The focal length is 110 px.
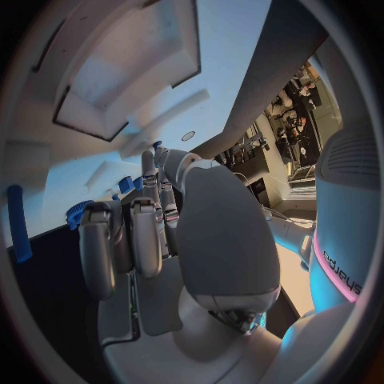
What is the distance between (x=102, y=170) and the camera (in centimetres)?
10.4

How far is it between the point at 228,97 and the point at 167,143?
9.6cm

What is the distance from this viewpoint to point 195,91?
0.271 feet

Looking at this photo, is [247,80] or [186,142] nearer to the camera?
[247,80]

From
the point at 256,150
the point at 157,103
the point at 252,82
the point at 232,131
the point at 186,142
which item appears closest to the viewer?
the point at 157,103

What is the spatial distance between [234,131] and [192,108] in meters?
0.272

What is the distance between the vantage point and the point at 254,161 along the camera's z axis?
51.30 inches

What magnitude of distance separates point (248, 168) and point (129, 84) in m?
1.550

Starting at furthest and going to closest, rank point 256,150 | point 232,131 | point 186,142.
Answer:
point 256,150 → point 232,131 → point 186,142

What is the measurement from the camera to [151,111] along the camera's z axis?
7.9 centimetres

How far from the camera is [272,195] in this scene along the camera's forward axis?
264.2 cm

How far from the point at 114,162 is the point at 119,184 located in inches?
2.23

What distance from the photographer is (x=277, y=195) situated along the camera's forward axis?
2620 millimetres

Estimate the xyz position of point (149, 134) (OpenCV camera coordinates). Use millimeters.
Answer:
(-40, -47, 100)

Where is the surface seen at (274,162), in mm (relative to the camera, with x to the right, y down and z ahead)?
(2472, -686, 2480)

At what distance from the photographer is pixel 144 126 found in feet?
0.298

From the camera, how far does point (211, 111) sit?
0.128 m

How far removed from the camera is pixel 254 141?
4.146ft

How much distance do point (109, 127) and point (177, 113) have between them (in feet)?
0.217

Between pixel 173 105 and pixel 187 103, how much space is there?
14 millimetres

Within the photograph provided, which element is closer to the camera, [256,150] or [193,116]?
[193,116]

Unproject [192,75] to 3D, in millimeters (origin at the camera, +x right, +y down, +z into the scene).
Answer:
(2, -52, 47)

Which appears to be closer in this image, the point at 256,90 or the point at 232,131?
the point at 256,90
